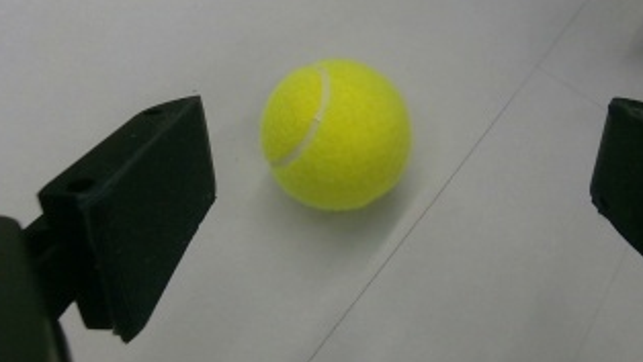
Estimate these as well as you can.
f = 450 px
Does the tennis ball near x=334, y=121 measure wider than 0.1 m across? No
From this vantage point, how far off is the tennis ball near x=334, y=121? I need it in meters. 0.170 m
